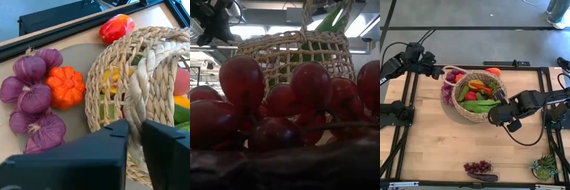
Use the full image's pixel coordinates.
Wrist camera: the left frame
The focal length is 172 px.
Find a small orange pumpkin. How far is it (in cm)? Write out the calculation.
Location: (66, 86)
Edges: (60, 67), (72, 106)
Span in the image = √((72 - 60)² + (106 - 67)²) = 41 px
Actual span ≈ 7.2 cm
Distance = focal length · actual span / span in the image = 172 · 7.2 / 41 = 30.2 cm
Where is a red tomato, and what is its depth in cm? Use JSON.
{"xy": [117, 27], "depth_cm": 41.2}
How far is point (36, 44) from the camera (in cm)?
33.0
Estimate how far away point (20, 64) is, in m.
0.265
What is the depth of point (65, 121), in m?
0.320
